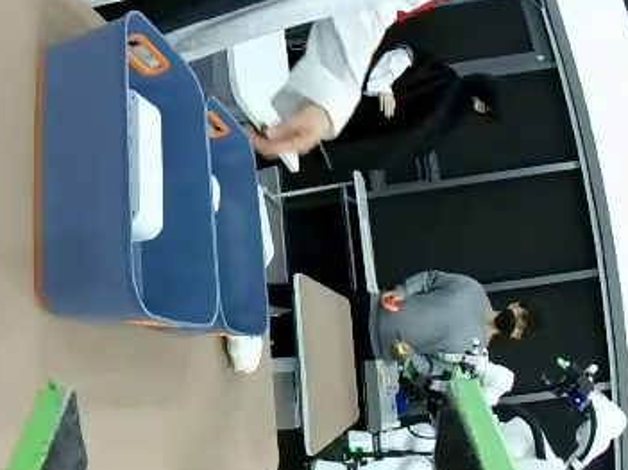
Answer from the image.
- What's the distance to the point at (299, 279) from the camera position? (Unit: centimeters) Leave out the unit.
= 223.7
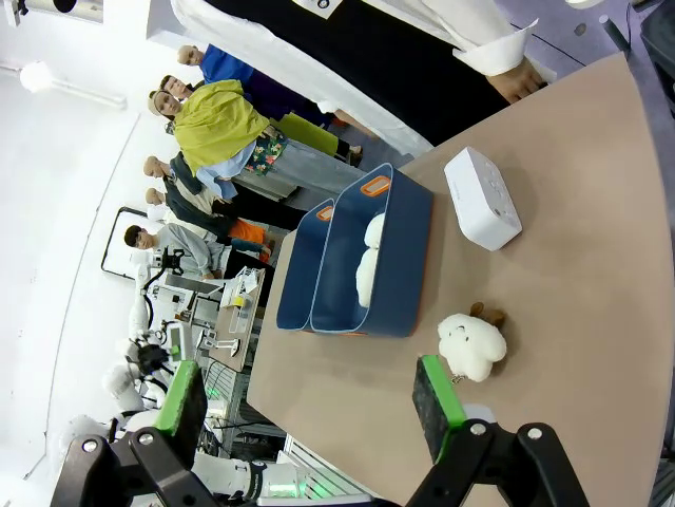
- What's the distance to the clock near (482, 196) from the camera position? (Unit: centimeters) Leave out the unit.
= 42.5
